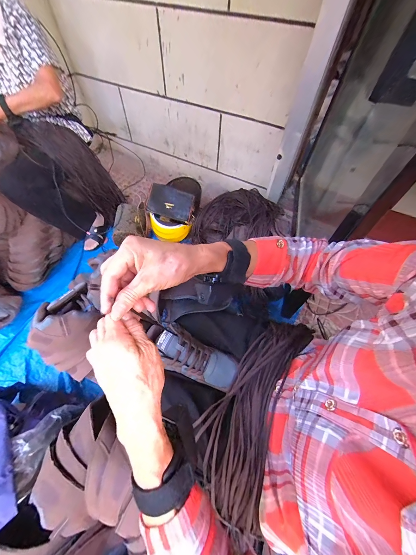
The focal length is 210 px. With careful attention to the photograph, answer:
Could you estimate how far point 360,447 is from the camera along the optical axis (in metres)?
0.190

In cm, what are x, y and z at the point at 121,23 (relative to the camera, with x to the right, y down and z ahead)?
(-41.3, -122.0, 102.1)

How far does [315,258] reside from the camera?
0.314 m

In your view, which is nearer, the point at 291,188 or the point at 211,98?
the point at 211,98

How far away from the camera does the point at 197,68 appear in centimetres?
100.2

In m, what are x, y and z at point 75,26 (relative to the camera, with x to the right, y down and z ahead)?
(-0.697, -1.322, 1.120)

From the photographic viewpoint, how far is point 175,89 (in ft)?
3.559

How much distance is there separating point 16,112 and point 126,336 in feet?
3.473

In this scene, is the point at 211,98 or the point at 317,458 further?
the point at 211,98

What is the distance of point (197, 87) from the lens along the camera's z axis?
3.550ft

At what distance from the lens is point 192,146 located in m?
1.274

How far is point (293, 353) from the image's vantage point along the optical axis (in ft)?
1.376

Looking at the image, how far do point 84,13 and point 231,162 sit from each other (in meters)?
0.994

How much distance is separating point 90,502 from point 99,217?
1114 millimetres

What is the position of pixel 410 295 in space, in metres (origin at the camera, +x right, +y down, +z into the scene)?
(0.195, 0.017, 0.205)

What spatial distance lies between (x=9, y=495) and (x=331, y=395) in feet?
2.006

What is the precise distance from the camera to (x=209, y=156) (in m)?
1.268

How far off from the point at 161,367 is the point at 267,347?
0.279 meters

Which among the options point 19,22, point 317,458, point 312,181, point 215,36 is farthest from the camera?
point 312,181

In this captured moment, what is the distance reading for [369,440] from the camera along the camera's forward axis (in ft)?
0.619

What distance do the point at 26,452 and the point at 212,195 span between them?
1.517 metres

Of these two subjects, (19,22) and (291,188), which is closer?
(19,22)

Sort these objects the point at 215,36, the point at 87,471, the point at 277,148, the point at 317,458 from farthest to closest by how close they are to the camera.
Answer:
1. the point at 277,148
2. the point at 215,36
3. the point at 87,471
4. the point at 317,458
